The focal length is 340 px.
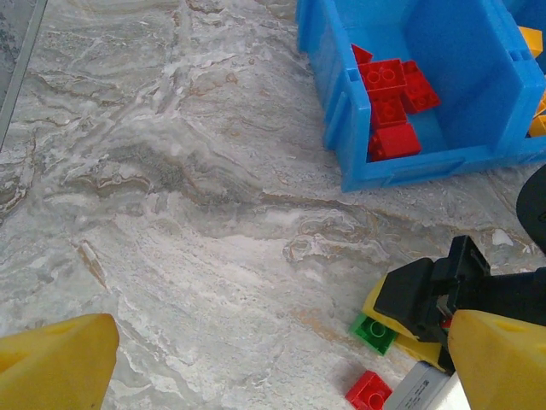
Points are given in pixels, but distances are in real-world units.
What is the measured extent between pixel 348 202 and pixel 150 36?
311 millimetres

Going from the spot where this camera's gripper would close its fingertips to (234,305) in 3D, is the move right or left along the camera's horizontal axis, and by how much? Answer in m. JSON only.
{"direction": "left", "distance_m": 0.041}

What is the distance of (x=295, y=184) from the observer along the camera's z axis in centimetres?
35.1

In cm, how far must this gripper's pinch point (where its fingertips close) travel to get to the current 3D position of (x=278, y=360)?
22.6

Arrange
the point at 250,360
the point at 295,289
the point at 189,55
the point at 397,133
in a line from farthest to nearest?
1. the point at 189,55
2. the point at 397,133
3. the point at 295,289
4. the point at 250,360

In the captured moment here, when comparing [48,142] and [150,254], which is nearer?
[150,254]

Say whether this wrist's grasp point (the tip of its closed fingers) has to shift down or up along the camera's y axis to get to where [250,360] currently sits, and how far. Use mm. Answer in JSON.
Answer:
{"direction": "down", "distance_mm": 102}

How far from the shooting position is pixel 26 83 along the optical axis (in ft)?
1.23

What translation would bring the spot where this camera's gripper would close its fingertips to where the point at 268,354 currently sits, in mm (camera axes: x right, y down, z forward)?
(-9, 97, 203)

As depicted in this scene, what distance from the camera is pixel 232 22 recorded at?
0.42m

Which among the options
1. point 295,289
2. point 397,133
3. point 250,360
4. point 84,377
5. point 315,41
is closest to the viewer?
point 84,377

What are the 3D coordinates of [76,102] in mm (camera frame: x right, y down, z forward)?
(-224, -114, 370)

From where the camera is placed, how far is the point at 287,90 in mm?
390

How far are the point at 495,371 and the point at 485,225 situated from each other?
321 mm

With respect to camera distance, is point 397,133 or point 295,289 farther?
point 397,133

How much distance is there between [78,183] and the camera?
33.9cm

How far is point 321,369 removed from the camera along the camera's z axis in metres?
0.29

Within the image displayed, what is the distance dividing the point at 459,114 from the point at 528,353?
339 millimetres

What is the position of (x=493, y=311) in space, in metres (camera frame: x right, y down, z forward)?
(0.129, 0.063, 0.197)

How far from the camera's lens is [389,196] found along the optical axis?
352 millimetres

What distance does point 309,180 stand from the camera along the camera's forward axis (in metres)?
0.35

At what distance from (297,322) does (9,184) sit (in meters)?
0.32

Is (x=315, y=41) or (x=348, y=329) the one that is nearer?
(x=348, y=329)

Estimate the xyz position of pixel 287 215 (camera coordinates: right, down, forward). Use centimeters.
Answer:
(1.0, 1.0, 33.9)

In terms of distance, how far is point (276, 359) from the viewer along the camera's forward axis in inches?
11.61

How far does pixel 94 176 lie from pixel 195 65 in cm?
17.2

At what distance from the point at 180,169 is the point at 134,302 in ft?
0.45
